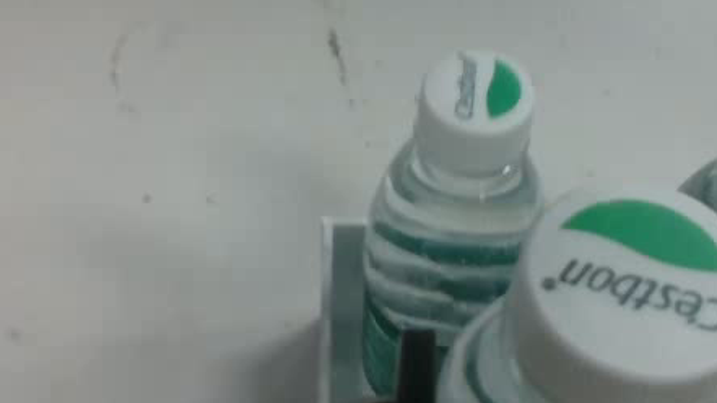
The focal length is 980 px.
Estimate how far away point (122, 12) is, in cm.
56.2
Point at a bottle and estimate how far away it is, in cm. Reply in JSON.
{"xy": [456, 207], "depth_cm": 29.6}
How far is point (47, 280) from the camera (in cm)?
45.6
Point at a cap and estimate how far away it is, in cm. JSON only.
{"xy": [473, 122], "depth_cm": 26.9}
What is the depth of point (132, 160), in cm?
49.9
